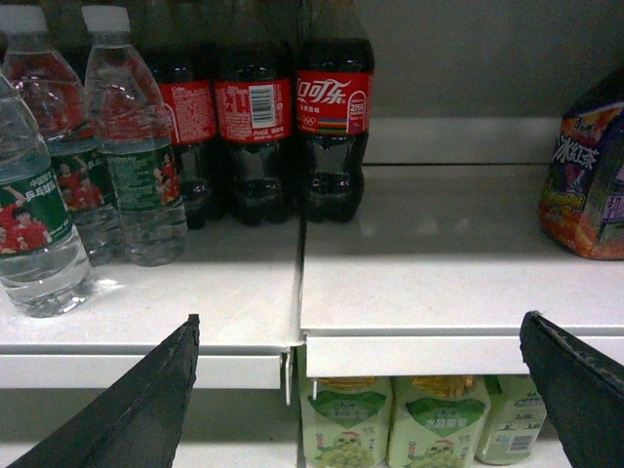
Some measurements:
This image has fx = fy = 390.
**Question:** What's the camera depth reading for pixel (32,178)?
**Answer:** 27.4 centimetres.

**Question:** Depth reading at the colourful bag located at (585,186)?
**Answer:** 35.9 centimetres.

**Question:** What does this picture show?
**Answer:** It shows store-style shelves holding bottled drinks and colourful packages, with two dark gripper fingers reaching in from the bottom corners.

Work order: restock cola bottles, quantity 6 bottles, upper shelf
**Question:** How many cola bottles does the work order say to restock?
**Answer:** 6 bottles

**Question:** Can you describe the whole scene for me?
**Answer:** A pale shelf holds clear bottles at the left, dark bottles with red labels behind them, and a brightly printed bag at the far right. Several packages stand on a lower shelf, and a gripper's two dark fingers show at the bottom corners.

**Question:** Quick check: how far is pixel (32,178) from the colourful bag located at (585,186)?
**Answer:** 45.9 centimetres.

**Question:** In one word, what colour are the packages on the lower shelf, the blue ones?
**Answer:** Green

